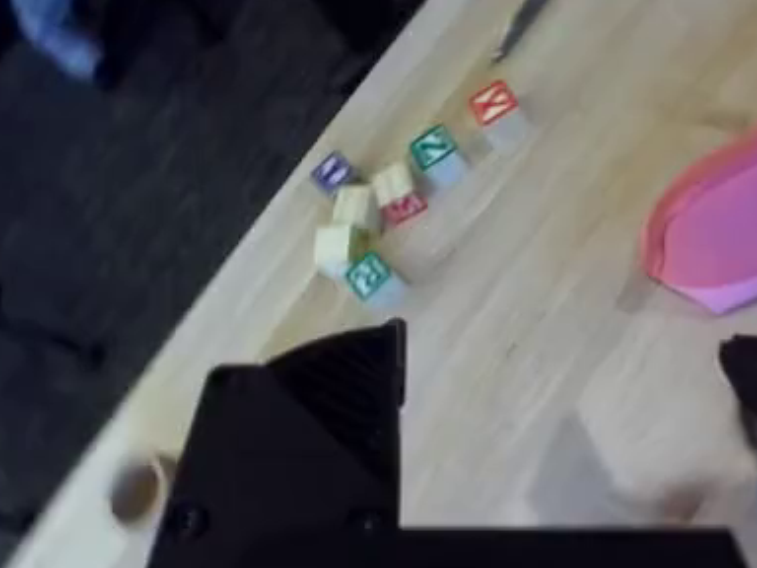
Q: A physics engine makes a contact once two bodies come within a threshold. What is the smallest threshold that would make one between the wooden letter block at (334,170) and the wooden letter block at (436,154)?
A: 0.05 m
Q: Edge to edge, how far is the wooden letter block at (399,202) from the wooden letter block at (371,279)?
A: 0.04 m
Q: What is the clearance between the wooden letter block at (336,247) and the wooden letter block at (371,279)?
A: 0.01 m
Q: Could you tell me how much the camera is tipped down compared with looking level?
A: 56°
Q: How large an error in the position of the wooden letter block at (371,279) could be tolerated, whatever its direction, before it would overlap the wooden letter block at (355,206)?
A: 0.03 m
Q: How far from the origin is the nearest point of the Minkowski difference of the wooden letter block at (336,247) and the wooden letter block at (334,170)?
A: 0.03 m
